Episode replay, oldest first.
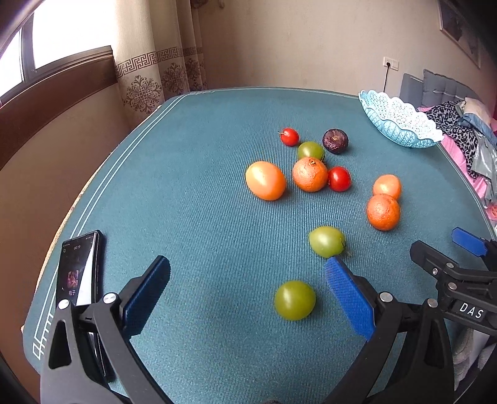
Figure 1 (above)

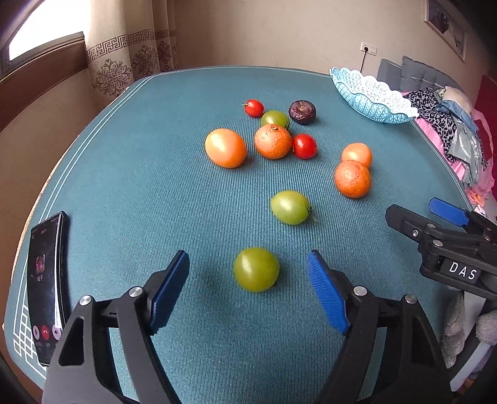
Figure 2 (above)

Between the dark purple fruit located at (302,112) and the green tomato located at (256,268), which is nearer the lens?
the green tomato
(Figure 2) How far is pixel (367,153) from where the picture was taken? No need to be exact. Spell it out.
one hundred seventy-eight millimetres
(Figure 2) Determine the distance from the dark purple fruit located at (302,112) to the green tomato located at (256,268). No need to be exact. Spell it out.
two hundred twenty-nine millimetres
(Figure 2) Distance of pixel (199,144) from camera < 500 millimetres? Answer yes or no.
yes
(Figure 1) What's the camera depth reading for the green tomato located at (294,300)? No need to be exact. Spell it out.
one hundred fourteen millimetres
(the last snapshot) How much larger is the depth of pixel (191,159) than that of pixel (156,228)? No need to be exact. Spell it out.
fifty millimetres
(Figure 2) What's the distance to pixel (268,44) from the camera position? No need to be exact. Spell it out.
one thousand fifty-five millimetres
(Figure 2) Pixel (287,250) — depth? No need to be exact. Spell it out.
one hundred forty-five millimetres
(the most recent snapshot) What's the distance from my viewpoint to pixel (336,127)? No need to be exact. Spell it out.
two hundred sixty millimetres
